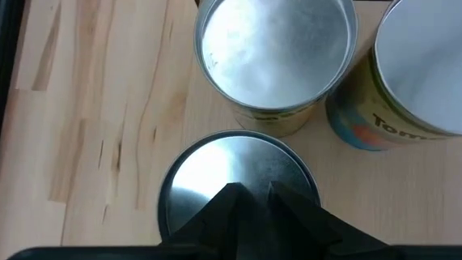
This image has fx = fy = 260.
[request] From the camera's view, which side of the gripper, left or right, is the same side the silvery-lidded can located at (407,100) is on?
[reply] right
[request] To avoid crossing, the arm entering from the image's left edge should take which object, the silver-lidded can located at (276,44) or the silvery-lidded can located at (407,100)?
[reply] the silver-lidded can
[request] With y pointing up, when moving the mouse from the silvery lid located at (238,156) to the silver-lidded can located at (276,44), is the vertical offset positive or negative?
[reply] positive
